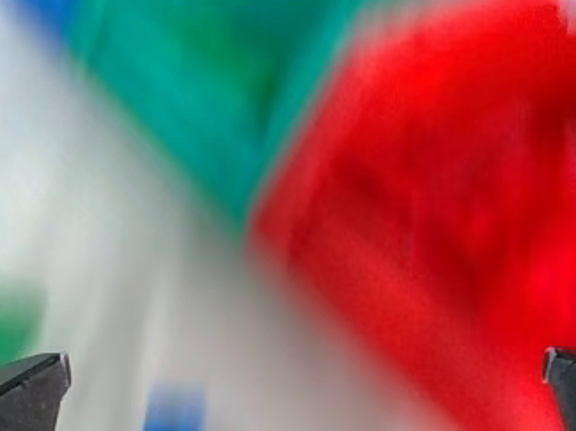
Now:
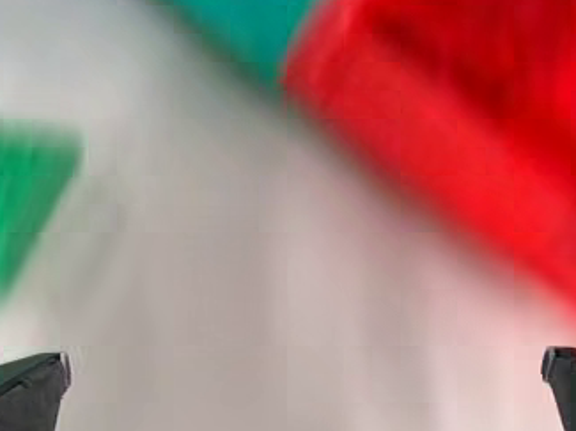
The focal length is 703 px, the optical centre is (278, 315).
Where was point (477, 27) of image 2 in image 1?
[461, 170]
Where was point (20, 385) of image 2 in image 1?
on the gripper
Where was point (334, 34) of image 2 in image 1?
[305, 184]
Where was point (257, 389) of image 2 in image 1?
out of view
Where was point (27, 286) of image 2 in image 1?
out of view
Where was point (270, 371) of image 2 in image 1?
out of view
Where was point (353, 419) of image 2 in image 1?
out of view
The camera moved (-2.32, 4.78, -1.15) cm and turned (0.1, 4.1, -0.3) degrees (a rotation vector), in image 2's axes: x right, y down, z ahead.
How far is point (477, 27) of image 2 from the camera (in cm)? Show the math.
Match in image 1: (461, 170)
Lens distortion: small
Corrected for the turn = (461, 170) rotated by (-0.1, -4.1, 0.3) degrees = (409, 174)
Shift in y = 174 - 27 = 147 px
Pixels from centre = 174 - 315 = -141 px
Depth = (focal length × move down - pixels from centre × move ahead) / shift = (703 × 4.78 - (-141) × (-1.15)) / 147 = (3360.34 - 162.15) / 147 = 3198.19 / 147 = 21.8 cm
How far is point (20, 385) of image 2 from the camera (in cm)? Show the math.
Match in image 1: it moves with the camera, so can't triangulate
Depth by eye ≈ 8.6 cm
